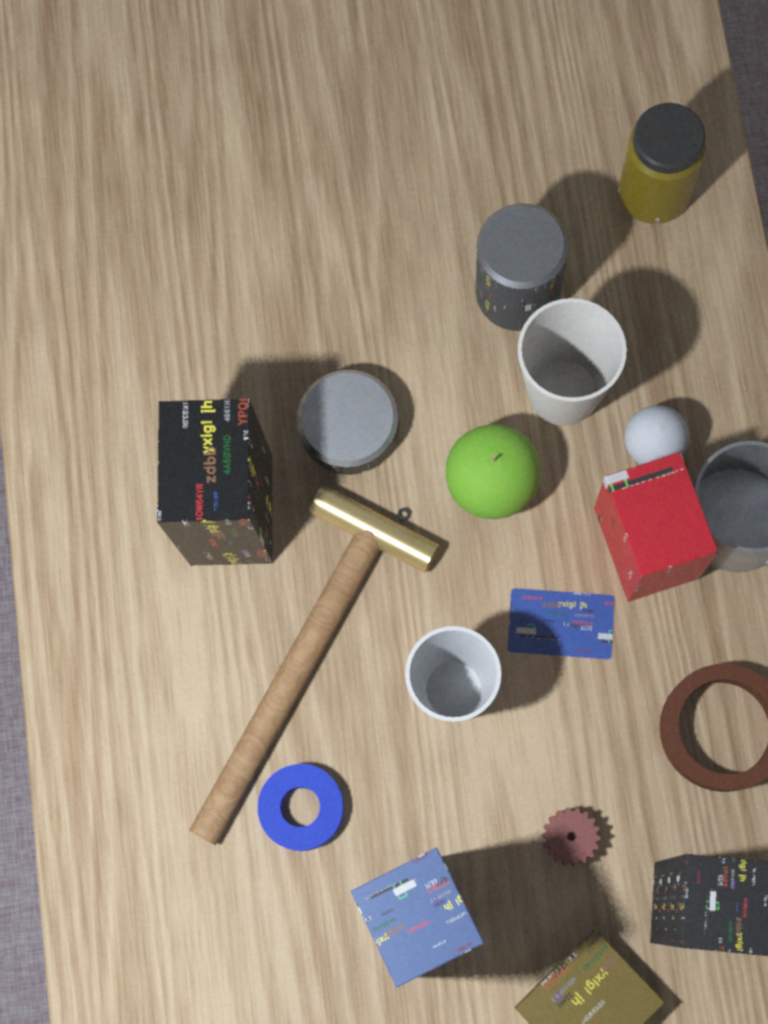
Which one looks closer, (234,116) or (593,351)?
(593,351)

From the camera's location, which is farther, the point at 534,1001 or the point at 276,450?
the point at 276,450

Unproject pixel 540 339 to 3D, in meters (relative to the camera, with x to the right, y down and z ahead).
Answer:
(0.129, -0.142, 1.389)

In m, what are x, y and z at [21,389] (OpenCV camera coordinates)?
(-0.315, -0.107, 1.465)

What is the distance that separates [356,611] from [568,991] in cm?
34.8

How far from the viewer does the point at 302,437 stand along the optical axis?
1.410 metres

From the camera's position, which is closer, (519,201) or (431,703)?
(431,703)

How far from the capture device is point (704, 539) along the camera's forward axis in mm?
1296

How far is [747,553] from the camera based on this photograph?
1328 millimetres

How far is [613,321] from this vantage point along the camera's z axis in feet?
4.390

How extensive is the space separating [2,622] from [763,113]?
3.850 ft

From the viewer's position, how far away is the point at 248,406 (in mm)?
1281

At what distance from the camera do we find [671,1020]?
1.321 meters

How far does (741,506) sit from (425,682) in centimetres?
30.3

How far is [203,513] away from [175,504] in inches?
0.89

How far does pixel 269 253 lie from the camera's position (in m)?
1.484

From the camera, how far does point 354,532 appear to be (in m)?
1.402
